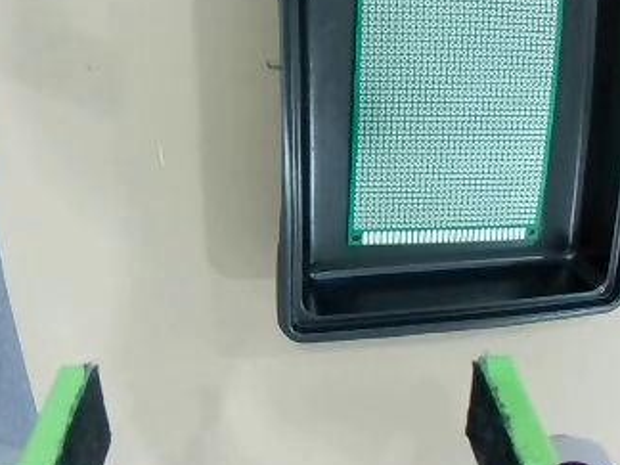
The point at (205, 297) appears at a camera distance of 0.276 meters.
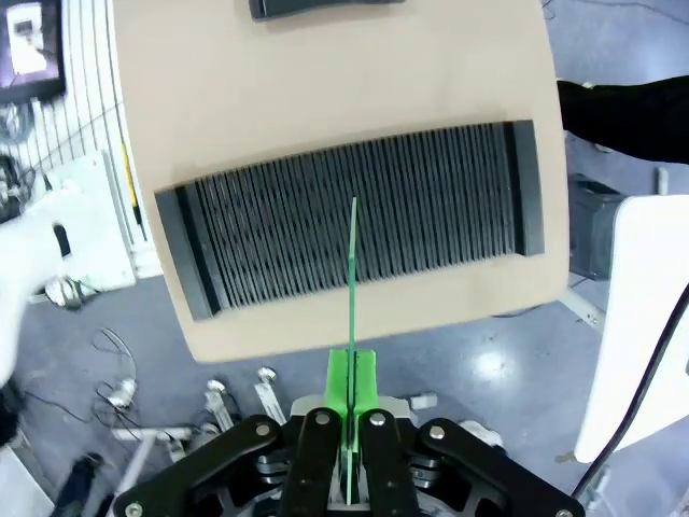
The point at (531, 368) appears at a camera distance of 1.660 meters.
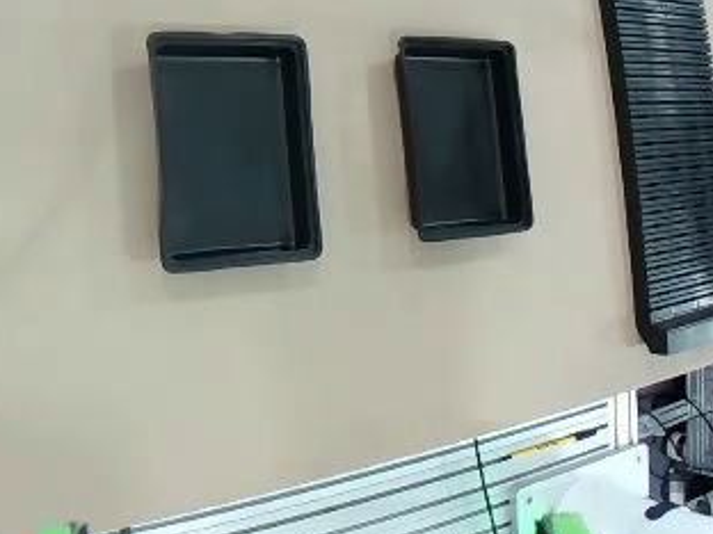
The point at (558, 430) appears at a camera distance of 1.046 meters.
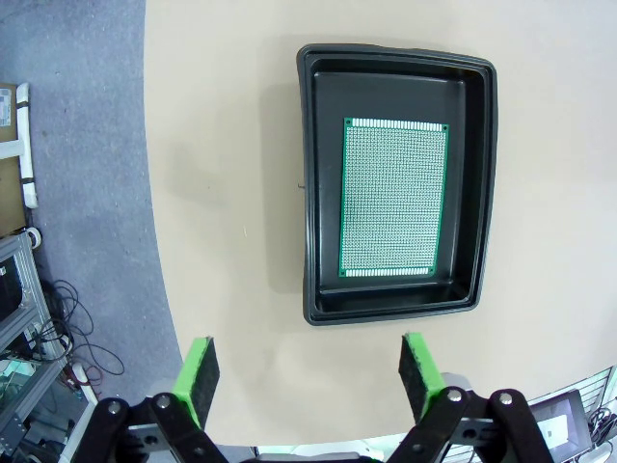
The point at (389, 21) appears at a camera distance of 0.212 meters.
